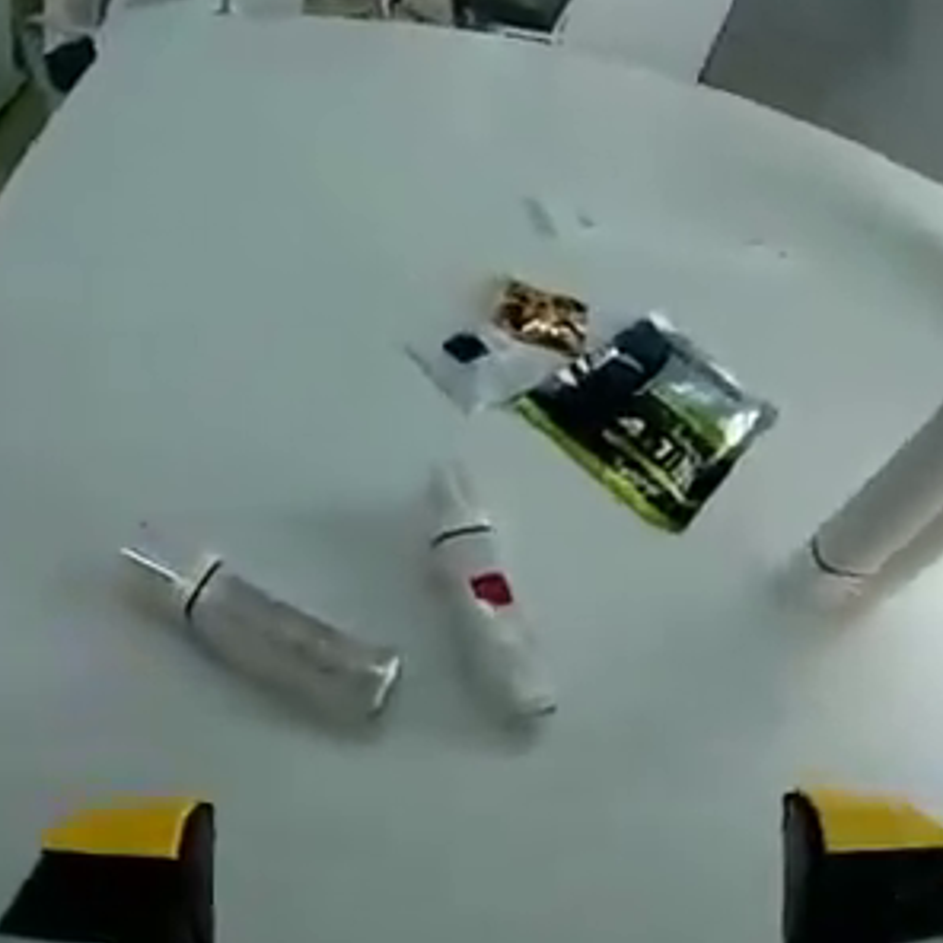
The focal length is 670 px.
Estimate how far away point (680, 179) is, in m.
0.654
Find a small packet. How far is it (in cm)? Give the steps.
Location: (645, 409)
Opposite edges: (584, 358), (725, 476)
Size in pixels = sqrt((725 - 584)^2 + (476 - 358)^2) = 184 px
Actual size ≈ 11.4 cm
Depth = focal length * actual size / size in pixels = 670 * 11.4 / 184 = 41.5 cm
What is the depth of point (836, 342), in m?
0.536
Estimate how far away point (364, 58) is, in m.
0.672
